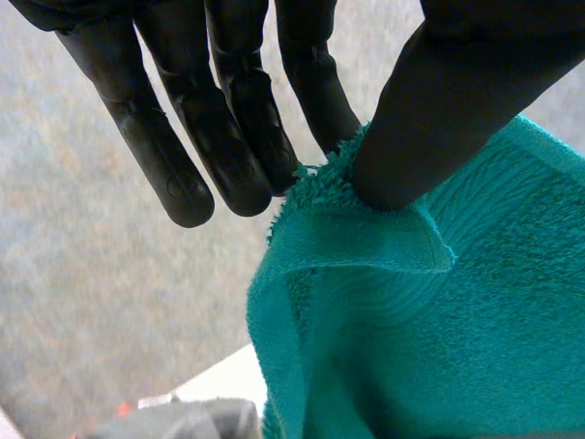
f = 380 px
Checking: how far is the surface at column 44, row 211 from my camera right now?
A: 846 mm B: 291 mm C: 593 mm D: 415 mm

C

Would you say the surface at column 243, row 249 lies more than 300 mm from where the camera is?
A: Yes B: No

A

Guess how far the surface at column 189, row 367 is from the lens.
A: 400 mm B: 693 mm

B

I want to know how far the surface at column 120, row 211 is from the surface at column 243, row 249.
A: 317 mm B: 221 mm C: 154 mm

B

